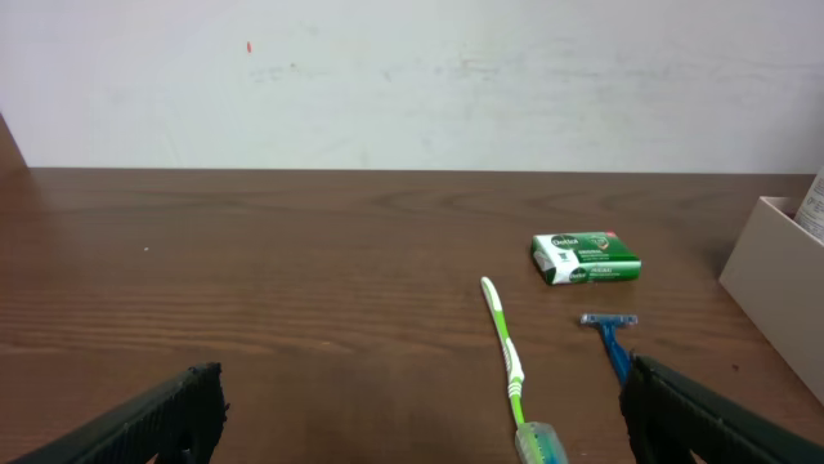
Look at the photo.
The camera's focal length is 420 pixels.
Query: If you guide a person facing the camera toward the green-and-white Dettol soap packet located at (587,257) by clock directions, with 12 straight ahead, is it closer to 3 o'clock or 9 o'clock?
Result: 9 o'clock
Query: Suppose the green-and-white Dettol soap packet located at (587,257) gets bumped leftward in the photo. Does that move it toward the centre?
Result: Yes
